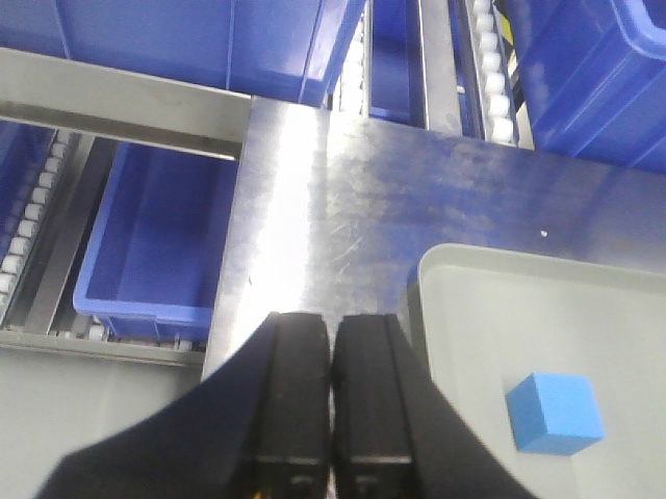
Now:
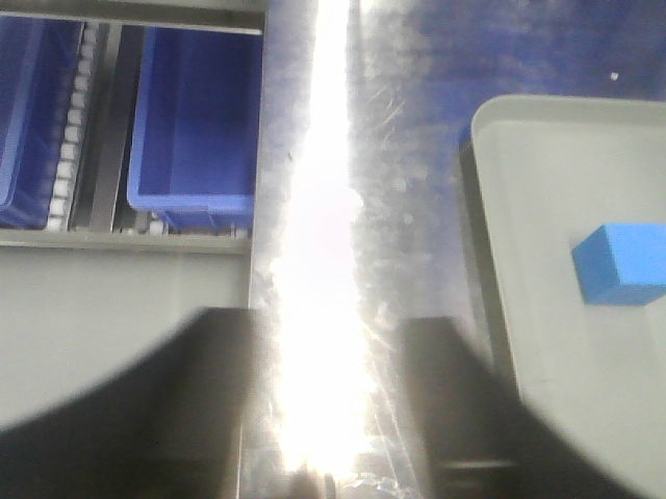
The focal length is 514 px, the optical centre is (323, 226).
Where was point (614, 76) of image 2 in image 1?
[544, 233]
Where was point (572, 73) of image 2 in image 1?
[508, 228]
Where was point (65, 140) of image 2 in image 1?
[17, 234]
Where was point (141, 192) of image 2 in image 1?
[88, 296]
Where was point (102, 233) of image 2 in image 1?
[37, 334]
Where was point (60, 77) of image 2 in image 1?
[26, 172]
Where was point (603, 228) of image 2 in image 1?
[532, 376]
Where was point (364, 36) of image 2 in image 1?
[329, 177]
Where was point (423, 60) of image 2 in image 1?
[378, 203]
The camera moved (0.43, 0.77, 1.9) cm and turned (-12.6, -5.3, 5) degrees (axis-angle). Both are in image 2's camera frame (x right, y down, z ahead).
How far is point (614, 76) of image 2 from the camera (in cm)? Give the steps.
Same point in image 1: (544, 233)
Lens distortion: small
With the camera's turn undone = (544, 233) rotated by (12.6, 5.3, -5) degrees = (604, 93)
Disparity in y = 93 - 76 = 17 px
Pixels from centre = 93 - 226 = -133 px
Depth = (focal length · move down - pixels from centre · move ahead) / disparity = (514 · 0.77 - (-133) · 1.9) / 17 = (395.78 - (-252.7)) / 17 = 648.48 / 17 = 38.1 cm
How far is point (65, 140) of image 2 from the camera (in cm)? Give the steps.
Same point in image 1: (17, 234)
Lens distortion: small
With the camera's turn undone = (17, 234) rotated by (12.6, 5.3, -5) degrees = (71, 146)
Disparity in x = 71 - 65 = 6 px, too small to triangulate
Depth by eye ≈ 99.6 cm
